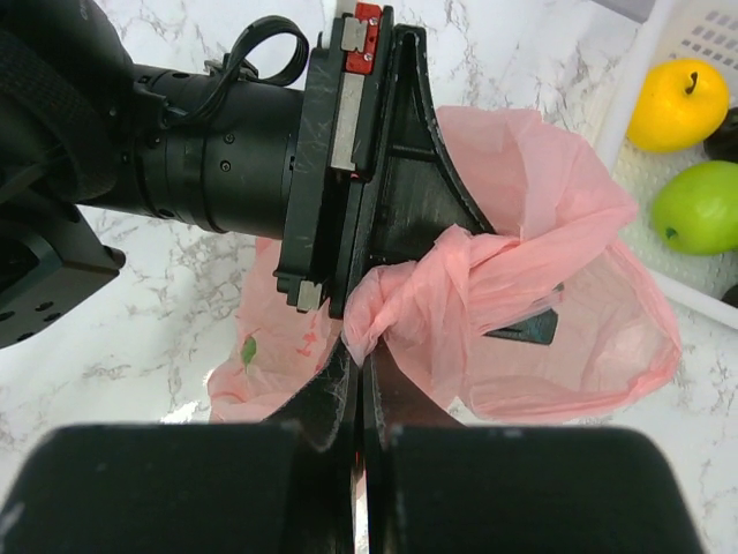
> Can you tell how far pixel (x=147, y=302) is from the camera (m)?
It's 0.39 m away.
> How far does pixel (x=495, y=16) lie from the point of view of this shot (m)?
0.46 m.
> Camera-to-pixel (x=120, y=287) range (m)?
Maybe 0.39 m.
